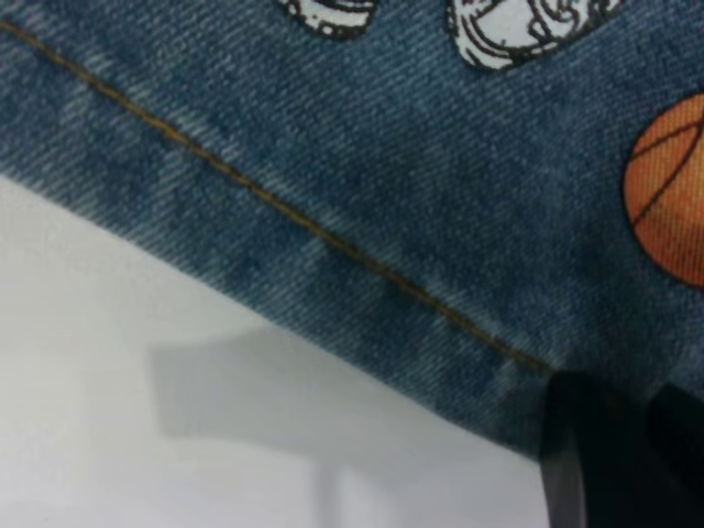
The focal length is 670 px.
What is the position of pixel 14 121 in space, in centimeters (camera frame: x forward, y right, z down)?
(9.0, -4.5, -2.0)

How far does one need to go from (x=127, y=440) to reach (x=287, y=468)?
0.027 m

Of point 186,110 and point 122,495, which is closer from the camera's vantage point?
point 186,110

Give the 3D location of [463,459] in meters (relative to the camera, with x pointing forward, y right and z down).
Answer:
(0.118, 0.018, 0.033)

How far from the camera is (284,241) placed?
98 millimetres

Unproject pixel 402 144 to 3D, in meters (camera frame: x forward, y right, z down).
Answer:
(0.096, 0.006, -0.018)

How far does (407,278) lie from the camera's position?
0.336 feet

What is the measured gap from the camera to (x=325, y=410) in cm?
11.2

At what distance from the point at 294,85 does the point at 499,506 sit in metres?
0.083

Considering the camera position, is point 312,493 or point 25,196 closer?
point 25,196

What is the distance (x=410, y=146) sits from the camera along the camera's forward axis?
0.316ft

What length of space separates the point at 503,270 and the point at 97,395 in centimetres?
6.7

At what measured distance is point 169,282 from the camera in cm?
9.9

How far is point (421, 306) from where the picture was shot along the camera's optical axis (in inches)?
4.10

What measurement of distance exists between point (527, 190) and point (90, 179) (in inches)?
2.45

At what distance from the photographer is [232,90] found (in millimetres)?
92

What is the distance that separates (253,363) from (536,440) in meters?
0.050

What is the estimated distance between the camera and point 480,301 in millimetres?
105

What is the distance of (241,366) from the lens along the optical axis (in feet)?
0.352
